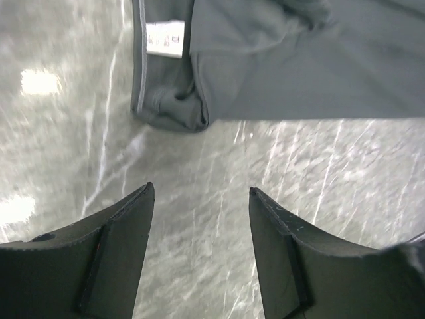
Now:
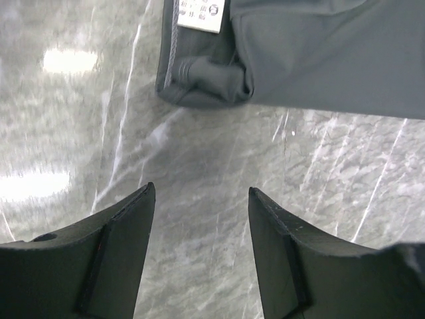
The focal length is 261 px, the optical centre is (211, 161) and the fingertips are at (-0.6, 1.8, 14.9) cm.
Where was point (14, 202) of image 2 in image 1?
[11, 214]
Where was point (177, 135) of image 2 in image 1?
[153, 143]
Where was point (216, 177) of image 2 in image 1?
[189, 177]
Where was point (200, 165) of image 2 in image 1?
[174, 167]
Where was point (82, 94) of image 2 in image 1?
[68, 114]
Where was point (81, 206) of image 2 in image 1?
[72, 212]
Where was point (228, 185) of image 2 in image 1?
[200, 183]
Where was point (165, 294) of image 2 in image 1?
[152, 287]
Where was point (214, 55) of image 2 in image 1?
[177, 79]
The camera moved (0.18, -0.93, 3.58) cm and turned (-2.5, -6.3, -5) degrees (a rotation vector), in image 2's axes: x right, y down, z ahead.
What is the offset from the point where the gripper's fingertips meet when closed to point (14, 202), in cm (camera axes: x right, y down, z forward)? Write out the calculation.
Match in image 1: (11, 214)
Lens distortion: small
Without the rotation = (11, 214) rotated by (2.5, 6.3, 5) degrees = (51, 184)
Parallax in x = 51 − 14 = 37 px
Pixels from centre = 51 − 211 = -160 px
Depth = (focal length × move right − pixels from centre × move ahead) ÷ parallax = (261 × 0.18 − (-160) × 3.58) ÷ 37 = (46.98 − (-572.8)) ÷ 37 = 619.78 ÷ 37 = 16.8 cm
Right of the camera ≈ -12.9 cm
Down from the camera ≈ 2.7 cm
From the fingertips = (right, down, depth) − fingertips = (-12.9, 2.7, 16.8) − (-0.6, 1.8, 14.9) = (-12.3, 0.9, 1.9) cm
Between the fingers? no
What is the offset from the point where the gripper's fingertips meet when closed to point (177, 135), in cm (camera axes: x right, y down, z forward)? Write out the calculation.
Match in image 1: (153, 143)
Lens distortion: small
Without the rotation = (153, 143) rotated by (2.5, 6.3, 5) degrees = (185, 128)
Parallax in x = 185 − 177 = 8 px, too small to triangulate
Depth by eye ≈ 19.9 cm
Right of the camera = (x − centre x) × depth ÷ focal length = (177 − 211) × 19.9 ÷ 261 = -2.6 cm
Down from the camera = (y − centre y) × depth ÷ focal length = (135 − 161) × 19.9 ÷ 261 = -2.0 cm
From the fingertips = (right, down, depth) − fingertips = (-2.6, -2.0, 19.9) − (-0.6, 1.8, 14.9) = (-2.0, -3.8, 5.0) cm
Between the fingers? no
